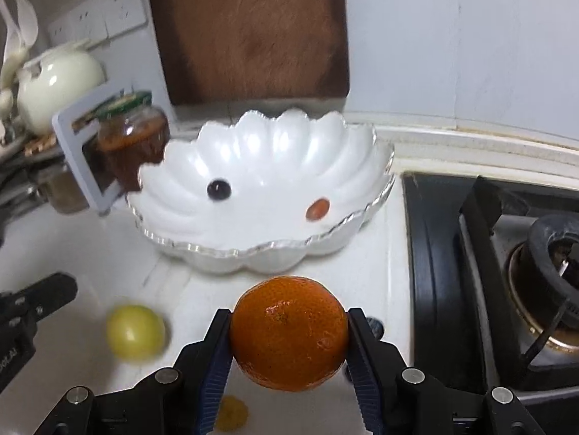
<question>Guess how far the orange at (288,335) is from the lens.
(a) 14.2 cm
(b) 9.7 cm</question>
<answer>b</answer>
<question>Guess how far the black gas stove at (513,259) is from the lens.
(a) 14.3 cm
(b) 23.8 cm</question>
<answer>b</answer>
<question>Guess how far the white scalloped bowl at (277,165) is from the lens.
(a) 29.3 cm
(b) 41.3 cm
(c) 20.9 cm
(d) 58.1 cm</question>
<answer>b</answer>
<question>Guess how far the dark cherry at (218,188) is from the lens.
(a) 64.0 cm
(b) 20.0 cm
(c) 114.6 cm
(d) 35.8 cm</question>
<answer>d</answer>
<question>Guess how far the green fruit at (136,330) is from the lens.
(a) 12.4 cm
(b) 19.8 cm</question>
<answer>b</answer>
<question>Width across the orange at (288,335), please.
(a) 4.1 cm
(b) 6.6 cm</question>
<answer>a</answer>
